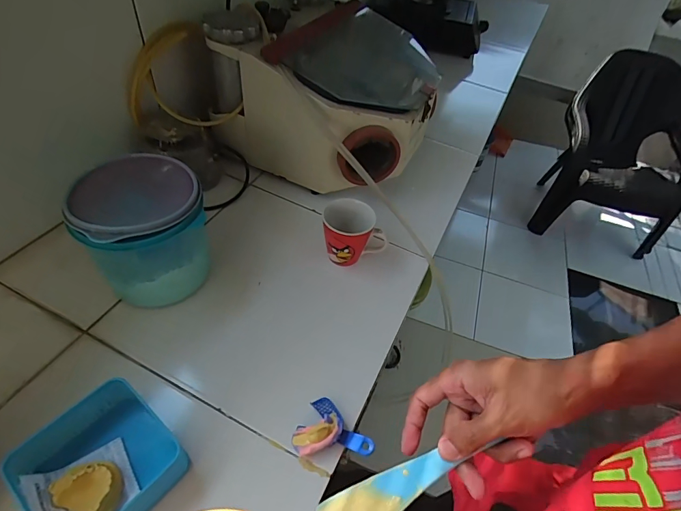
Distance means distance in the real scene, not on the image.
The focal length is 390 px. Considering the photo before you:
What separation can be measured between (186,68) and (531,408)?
75.6 cm

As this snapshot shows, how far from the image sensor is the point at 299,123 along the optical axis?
692 millimetres

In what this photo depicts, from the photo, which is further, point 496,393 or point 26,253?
point 26,253

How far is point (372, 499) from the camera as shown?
28.3 cm

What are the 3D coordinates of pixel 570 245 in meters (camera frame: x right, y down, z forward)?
(1.216, -0.053, 2.054)

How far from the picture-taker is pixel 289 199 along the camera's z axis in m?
0.787

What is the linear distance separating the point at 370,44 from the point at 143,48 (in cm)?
52.4

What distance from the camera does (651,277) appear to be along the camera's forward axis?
6.409 feet

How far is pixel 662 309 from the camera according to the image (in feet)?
6.044

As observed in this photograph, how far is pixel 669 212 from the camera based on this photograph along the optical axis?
1826 millimetres

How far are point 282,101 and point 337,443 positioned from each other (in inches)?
21.46

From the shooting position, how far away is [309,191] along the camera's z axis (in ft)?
2.610

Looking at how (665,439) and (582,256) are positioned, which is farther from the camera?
(582,256)

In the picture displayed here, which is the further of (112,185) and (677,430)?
(112,185)

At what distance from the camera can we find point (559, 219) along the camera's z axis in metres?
2.115

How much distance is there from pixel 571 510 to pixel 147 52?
2.774ft

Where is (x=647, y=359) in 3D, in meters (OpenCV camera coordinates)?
(0.241, 0.082, 0.305)

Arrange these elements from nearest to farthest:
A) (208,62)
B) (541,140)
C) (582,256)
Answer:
(208,62), (582,256), (541,140)

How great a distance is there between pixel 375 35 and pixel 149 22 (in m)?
0.497

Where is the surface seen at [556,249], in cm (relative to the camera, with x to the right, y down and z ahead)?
(112.7, -3.1, 202.6)

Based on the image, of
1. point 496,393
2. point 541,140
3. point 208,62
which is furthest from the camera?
point 541,140

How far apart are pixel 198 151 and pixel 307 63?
0.843ft

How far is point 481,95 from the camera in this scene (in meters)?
1.370
